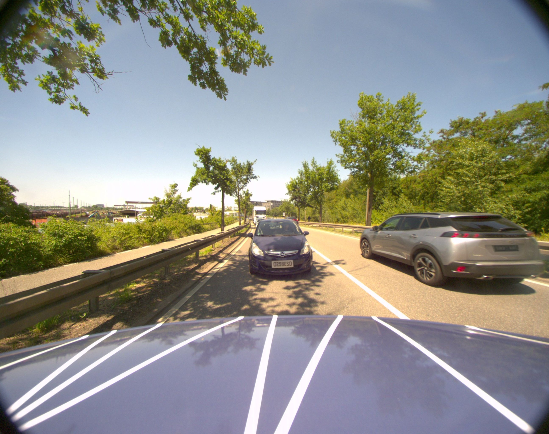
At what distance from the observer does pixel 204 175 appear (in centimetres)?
1268

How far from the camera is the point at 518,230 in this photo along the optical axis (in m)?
2.73

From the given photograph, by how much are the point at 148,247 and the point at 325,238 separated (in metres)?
10.8

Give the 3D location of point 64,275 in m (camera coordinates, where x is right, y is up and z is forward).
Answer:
(-5.75, -1.54, 5.25)

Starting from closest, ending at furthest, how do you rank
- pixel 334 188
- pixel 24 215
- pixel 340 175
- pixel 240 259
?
pixel 240 259, pixel 24 215, pixel 334 188, pixel 340 175

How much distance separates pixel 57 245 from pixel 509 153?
30.4 m

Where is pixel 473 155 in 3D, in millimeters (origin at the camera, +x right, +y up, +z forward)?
(14055, 4516, 13700)

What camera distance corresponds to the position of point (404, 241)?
468 centimetres

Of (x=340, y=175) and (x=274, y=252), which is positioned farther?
(x=340, y=175)

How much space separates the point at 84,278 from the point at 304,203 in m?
36.7

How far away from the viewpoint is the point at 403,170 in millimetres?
12025

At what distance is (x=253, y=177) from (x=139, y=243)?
713 inches

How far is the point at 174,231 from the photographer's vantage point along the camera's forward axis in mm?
13291

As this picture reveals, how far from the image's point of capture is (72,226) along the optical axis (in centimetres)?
666

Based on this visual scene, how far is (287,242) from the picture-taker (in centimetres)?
530

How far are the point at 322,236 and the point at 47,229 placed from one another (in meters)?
14.3

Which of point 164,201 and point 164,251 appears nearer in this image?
point 164,251

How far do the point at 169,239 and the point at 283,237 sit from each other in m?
8.83

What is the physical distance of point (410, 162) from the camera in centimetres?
1156

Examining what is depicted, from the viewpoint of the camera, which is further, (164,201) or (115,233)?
(164,201)

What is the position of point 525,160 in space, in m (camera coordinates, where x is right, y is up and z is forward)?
(25.97, 6.04, 20.01)

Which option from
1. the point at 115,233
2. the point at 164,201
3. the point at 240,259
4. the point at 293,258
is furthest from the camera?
the point at 164,201

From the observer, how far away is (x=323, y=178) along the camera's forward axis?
24.0 m
